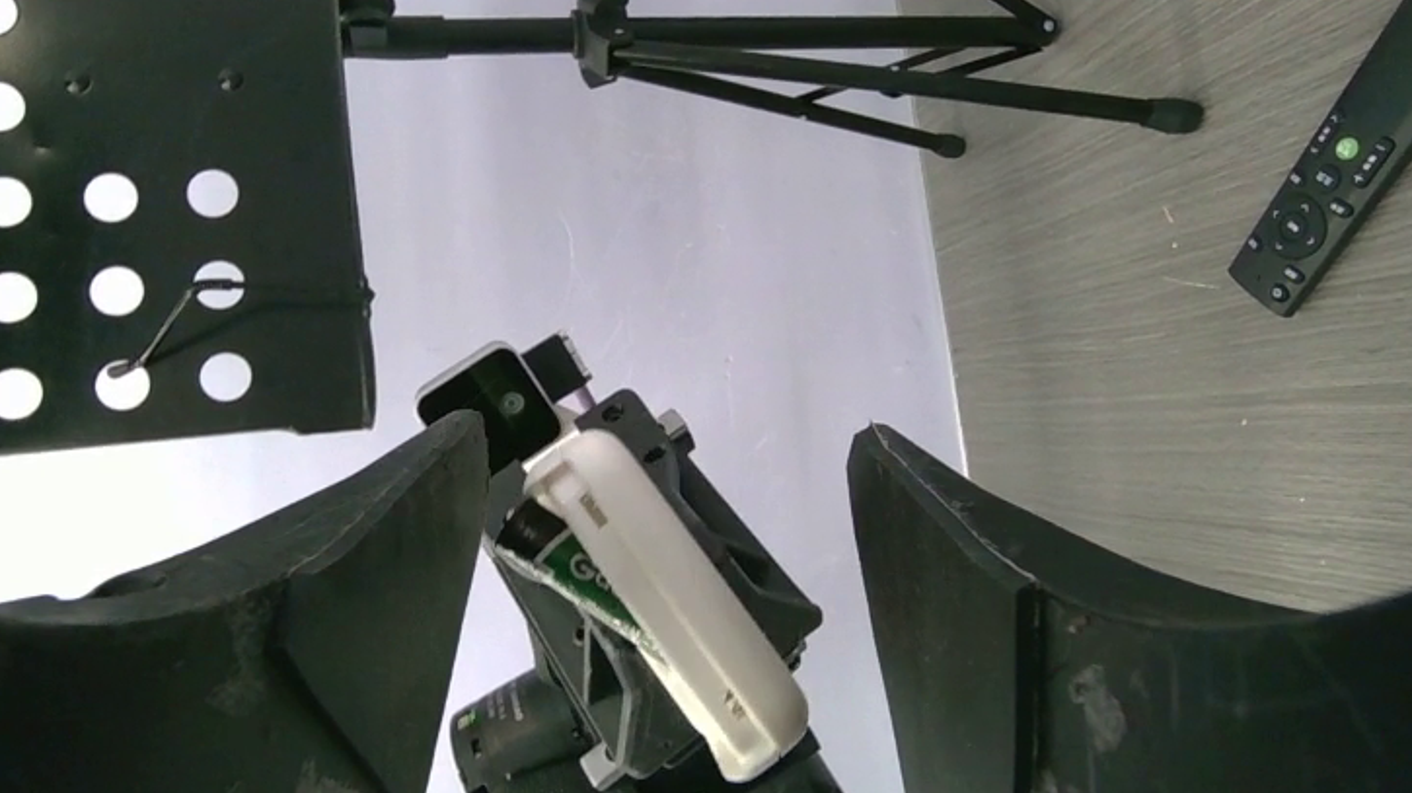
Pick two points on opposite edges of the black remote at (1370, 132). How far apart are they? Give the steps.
Actual size ≈ 3.6 cm
Edge pixels: (1333, 107), (1409, 159)
Size in the image = √((1409 − 1333)² + (159 − 107)²) = 92 px
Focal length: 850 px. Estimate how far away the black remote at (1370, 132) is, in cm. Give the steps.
Depth = focal length × actual size / size in the image = 850 × 3.6 / 92 = 33.3 cm
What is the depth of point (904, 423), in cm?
76.8
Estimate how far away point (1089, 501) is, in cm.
55.2
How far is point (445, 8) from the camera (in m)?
0.729
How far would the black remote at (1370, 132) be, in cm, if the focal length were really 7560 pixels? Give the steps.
Depth = focal length × actual size / size in the image = 7560 × 3.6 / 92 = 295.8 cm
